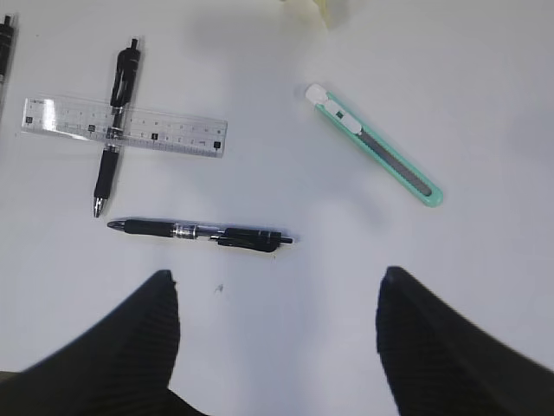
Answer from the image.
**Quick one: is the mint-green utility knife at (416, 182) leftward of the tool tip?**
nope

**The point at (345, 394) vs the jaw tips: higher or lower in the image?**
lower

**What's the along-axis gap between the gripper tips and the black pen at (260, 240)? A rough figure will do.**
around 0.18 m

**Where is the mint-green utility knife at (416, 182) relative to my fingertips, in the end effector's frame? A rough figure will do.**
right 0.11 m, down 0.05 m, forward 0.18 m

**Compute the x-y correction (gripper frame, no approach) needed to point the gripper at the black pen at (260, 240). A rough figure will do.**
left 0.01 m, down 0.09 m

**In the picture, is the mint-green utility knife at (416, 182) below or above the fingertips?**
above

